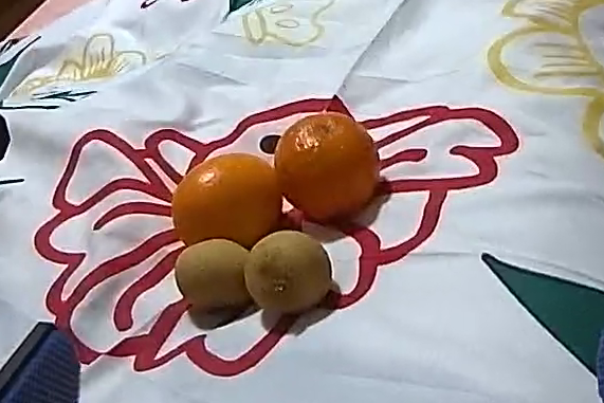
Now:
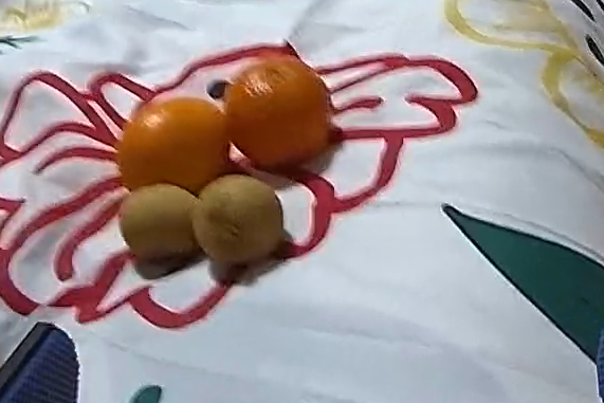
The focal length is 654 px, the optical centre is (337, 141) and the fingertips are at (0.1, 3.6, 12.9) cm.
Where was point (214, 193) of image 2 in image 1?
[266, 247]
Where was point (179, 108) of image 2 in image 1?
[231, 164]
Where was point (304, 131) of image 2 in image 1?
[351, 184]
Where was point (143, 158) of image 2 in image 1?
[197, 214]
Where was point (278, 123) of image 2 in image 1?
[327, 177]
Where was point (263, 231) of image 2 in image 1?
[312, 282]
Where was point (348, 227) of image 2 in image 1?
[393, 277]
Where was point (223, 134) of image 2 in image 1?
[275, 189]
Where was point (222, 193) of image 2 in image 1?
[273, 247]
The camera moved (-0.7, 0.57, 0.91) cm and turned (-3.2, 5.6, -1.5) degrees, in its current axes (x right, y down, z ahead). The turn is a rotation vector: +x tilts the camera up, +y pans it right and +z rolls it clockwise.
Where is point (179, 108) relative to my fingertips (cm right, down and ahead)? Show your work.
Same point in image 1: (231, 164)
Lens distortion: too large to triangulate
Depth by eye ≈ 23.6 cm
Right of the camera = (x - centre x) * depth / focal length = (179 - 337) * 23.6 / 654 = -5.7 cm
Down from the camera = (y - centre y) * depth / focal length = (108 - 141) * 23.6 / 654 = -1.2 cm
Offset = (right, down, depth) - fingertips = (-5.7, -1.2, 23.6) - (0.1, 3.6, 12.9) = (-5.8, -4.8, 10.7) cm
Would closing now pinch that exact spot? no
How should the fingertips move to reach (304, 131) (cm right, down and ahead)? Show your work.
Same point in image 1: (351, 184)
Lens distortion: small
Corrected for the turn = (351, 184) rotated by (3.2, -5.6, 1.5) degrees = (286, 147)
Disparity in x = 286 - 304 = -18 px
Pixels from centre = 286 - 337 = -51 px
Depth = (focal length * move right - pixels from centre * move ahead) / disparity = (654 * (-0.7) - (-51) * 0.91) / (-18) = (-457.8 - (-46.41)) / (-18) = -411.39 / (-18) = 22.9 cm
Right of the camera = (x - centre x) * depth / focal length = (304 - 337) * 22.9 / 654 = -1.2 cm
Down from the camera = (y - centre y) * depth / focal length = (131 - 141) * 22.9 / 654 = -0.4 cm
Offset = (right, down, depth) - fingertips = (-1.2, -0.4, 22.9) - (0.1, 3.6, 12.9) = (-1.3, -4.0, 10.0) cm
Would closing now pinch that exact spot? no
